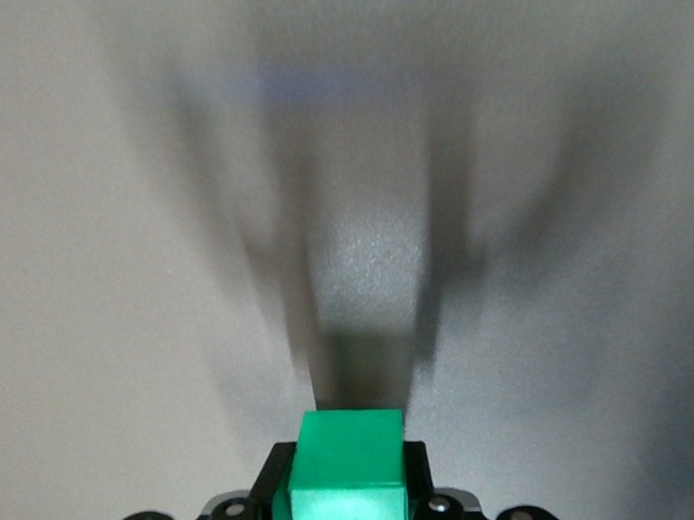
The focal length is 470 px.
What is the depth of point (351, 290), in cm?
15.7
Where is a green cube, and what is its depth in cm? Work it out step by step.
Position in the image: (350, 481)
Opposite edges: (289, 489), (404, 486)
Apparent span = √((404 − 289)² + (489 − 486)²) = 115 px
True span ≈ 3.3 cm
Distance = focal length × true span ÷ apparent span = 470 × 3.3 ÷ 115 = 13.5 cm
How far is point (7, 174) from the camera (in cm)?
13.9
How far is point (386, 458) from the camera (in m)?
0.143
